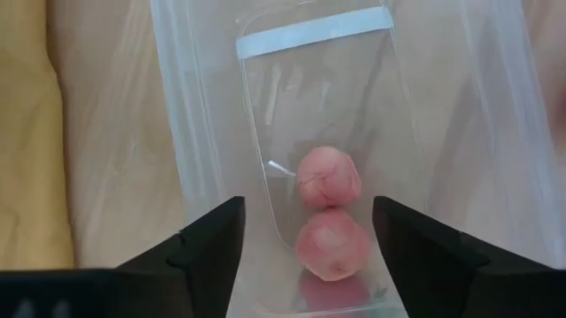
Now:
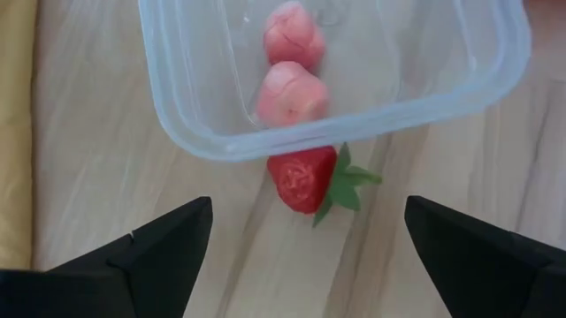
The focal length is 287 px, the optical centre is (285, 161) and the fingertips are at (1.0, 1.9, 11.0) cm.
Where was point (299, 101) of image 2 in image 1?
[348, 263]
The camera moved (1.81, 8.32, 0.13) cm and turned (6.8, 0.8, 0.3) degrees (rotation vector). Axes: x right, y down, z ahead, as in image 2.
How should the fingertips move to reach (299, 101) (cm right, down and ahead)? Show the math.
In image 1: (348, 263)
Lens distortion: small
Corrected for the turn = (348, 263) rotated by (-6.8, -0.8, -0.3) degrees = (348, 303)
Shift in y = 303 − 101 = 202 px
Pixels from centre = 303 − 161 = 142 px
Depth = (focal length × move down − pixels from centre × move ahead) ÷ shift = (287 × 8.32 − 142 × 0.13) ÷ 202 = (2387.84 − 18.46) ÷ 202 = 2369.38 ÷ 202 = 11.7 cm
Right of the camera = (x − centre x) × depth ÷ focal length = (299 − 285) × 11.7 ÷ 287 = 0.6 cm
Down from the camera = (y − centre y) × depth ÷ focal length = (101 − 161) × 11.7 ÷ 287 = -2.4 cm
From the fingertips = (right, down, depth) − fingertips = (0.6, -2.4, 11.7) − (1.0, 1.9, 11.0) = (-0.4, -4.3, 0.7) cm
Between the fingers? no
